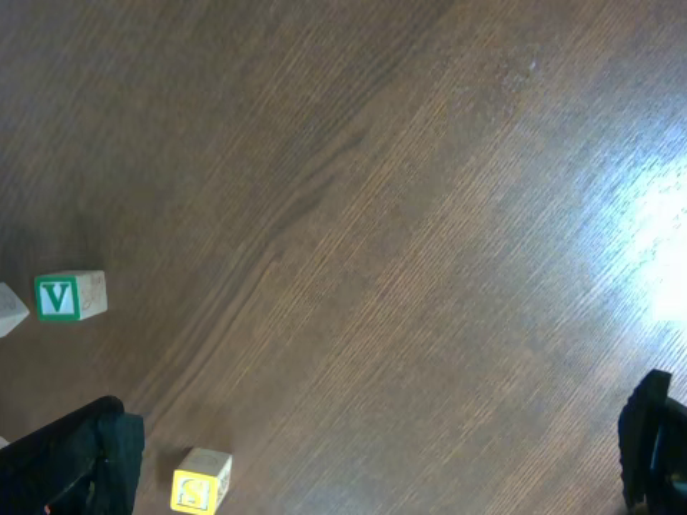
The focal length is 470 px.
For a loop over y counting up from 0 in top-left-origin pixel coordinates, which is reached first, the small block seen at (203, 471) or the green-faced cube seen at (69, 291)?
The green-faced cube
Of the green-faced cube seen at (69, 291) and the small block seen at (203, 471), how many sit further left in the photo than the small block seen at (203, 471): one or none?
One
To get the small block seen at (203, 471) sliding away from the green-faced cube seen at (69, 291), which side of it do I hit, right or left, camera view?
Left
